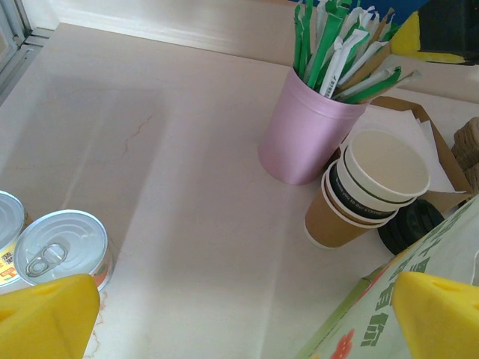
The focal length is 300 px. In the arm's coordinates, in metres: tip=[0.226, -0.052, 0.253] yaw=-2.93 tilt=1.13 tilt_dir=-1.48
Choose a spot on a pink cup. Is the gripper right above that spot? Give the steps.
Pink cup: at (307, 134)
Where the gripper would land: below the picture
Offset right in the picture ≈ 0.118 m
Offset up in the picture ≈ 0.241 m
Picture right, in the arm's axes = (cos(yaw), sin(yaw)) = (cos(-2.93), sin(-2.93)) = (-0.978, -0.210)
Picture up, in the arm's axes = (-sin(yaw), cos(yaw)) = (0.210, -0.978)
Move = offset right × picture right + offset up × picture up = 0.118 × (-0.978, -0.210) + 0.241 × (0.210, -0.978) = (-0.065, -0.260) m
New position = tip + move = (0.226, -0.052) + (-0.065, -0.260) = (0.161, -0.312) m
Distance to move = √((-0.065)² + (-0.260)²) = 0.268 m
Lined up (within 0.02 m)? 0.268 ≥ 0.02, so no
